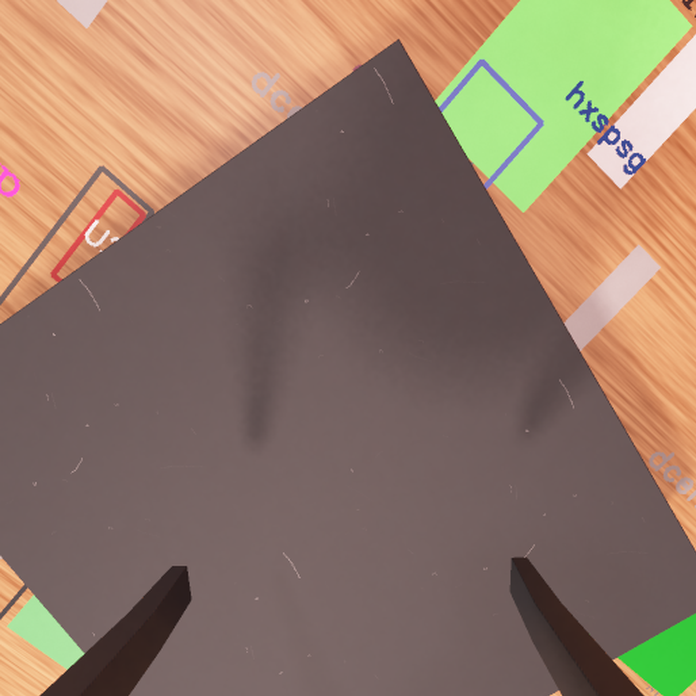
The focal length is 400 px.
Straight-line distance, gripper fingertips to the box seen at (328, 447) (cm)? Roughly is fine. 5cm.
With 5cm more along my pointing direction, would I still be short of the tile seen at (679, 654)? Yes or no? Yes.
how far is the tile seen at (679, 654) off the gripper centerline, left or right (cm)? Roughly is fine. Right 18cm.
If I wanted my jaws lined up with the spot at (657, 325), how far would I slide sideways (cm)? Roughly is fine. Right 15cm.
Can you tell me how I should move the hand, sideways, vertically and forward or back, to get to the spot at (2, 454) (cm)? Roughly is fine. Left 14cm, up 2cm, forward 4cm.
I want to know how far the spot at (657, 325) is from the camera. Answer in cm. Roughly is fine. 20cm.
